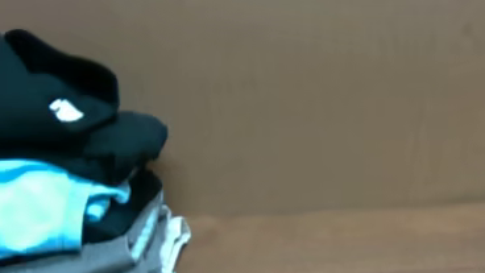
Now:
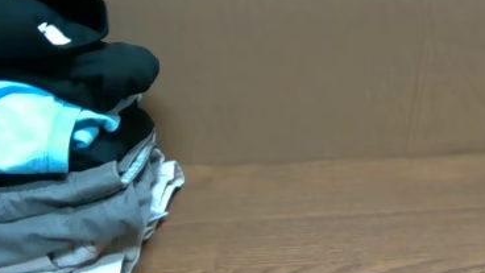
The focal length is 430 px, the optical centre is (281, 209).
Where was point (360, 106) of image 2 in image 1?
[362, 160]
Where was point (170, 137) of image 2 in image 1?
[177, 191]
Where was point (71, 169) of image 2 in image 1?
[84, 242]
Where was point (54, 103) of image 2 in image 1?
[68, 180]
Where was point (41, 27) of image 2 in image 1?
[55, 104]
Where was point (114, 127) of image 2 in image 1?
[124, 199]
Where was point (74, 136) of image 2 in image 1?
[87, 211]
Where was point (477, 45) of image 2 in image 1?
[476, 102]
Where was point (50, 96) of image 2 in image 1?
[64, 173]
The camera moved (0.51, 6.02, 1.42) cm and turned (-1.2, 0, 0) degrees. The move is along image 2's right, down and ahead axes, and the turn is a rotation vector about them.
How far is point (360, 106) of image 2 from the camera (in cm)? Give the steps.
Same point in image 1: (362, 160)
Lens distortion: small
With the camera's turn undone = (362, 160) rotated by (1.2, 0, 0) degrees = (362, 151)
Disparity in y = 151 - 106 = 45 px
Pixels from centre = 151 - 209 = -58 px
Depth = (focal length × move down - pixels from centre × move ahead) / disparity = (430 × 6.02 - (-58) × 1.42) / 45 = (2588.6 - (-82.36)) / 45 = 2670.96 / 45 = 59.4 cm
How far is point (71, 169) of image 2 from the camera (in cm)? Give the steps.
Same point in image 1: (84, 242)
Lens distortion: small
With the camera's turn undone = (84, 242) rotated by (1.2, 0, 0) degrees = (84, 233)
Disparity in y = 233 - 169 = 64 px
Pixels from centre = 233 - 209 = 24 px
Depth = (focal length × move down - pixels from centre × move ahead) / disparity = (430 × 6.02 - 24 × 1.42) / 64 = (2588.6 - 34.08) / 64 = 2554.52 / 64 = 39.9 cm
